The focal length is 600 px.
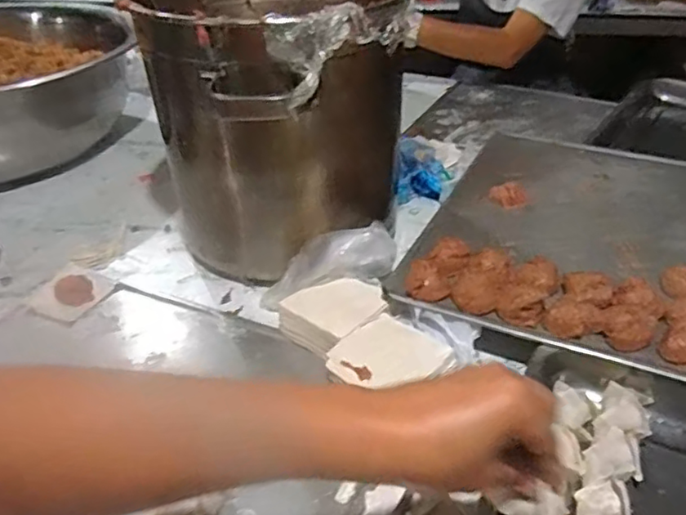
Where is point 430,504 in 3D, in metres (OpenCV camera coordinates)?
(0.067, 0.187, 0.450)

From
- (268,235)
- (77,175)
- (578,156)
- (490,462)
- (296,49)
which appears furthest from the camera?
(77,175)

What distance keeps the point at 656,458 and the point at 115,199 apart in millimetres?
767

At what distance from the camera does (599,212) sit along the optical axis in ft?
2.412

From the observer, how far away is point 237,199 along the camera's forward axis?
2.220ft

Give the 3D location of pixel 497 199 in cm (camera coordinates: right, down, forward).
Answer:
(19.8, -7.4, 75.4)

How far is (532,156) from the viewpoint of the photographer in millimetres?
867

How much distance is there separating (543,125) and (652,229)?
0.437 m

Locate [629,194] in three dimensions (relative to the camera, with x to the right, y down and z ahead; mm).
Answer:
(378, -82, 769)

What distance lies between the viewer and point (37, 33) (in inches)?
41.76

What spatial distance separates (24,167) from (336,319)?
0.594m

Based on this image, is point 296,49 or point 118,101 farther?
point 118,101

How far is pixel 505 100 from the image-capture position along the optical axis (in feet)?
3.869

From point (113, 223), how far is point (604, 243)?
635mm

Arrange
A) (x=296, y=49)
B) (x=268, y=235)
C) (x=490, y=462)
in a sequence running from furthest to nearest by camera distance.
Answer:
(x=268, y=235) → (x=296, y=49) → (x=490, y=462)

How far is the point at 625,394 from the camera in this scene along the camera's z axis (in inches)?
19.86

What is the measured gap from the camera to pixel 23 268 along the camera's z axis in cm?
75.1

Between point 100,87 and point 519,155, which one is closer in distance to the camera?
point 519,155

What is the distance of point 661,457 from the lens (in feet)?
1.602

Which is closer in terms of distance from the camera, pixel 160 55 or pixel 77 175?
pixel 160 55

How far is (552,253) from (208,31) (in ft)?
1.413

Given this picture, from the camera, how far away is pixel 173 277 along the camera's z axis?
0.728m

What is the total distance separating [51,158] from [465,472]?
0.863 m
